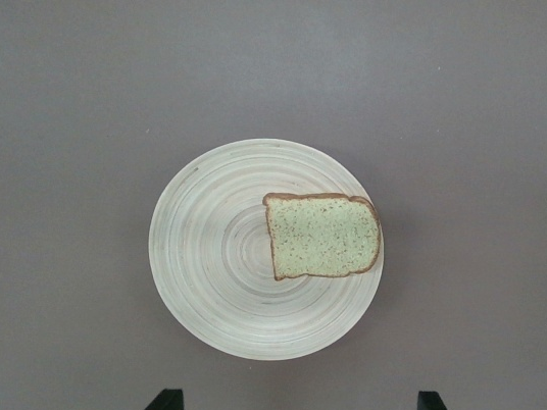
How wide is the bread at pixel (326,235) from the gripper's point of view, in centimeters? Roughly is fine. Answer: Around 14 centimeters.
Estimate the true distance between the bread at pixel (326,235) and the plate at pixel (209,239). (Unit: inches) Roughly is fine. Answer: Around 6 inches.
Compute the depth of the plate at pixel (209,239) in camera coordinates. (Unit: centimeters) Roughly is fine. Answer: Around 52 centimeters.
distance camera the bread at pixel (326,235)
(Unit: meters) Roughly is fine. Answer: Around 0.50 meters.
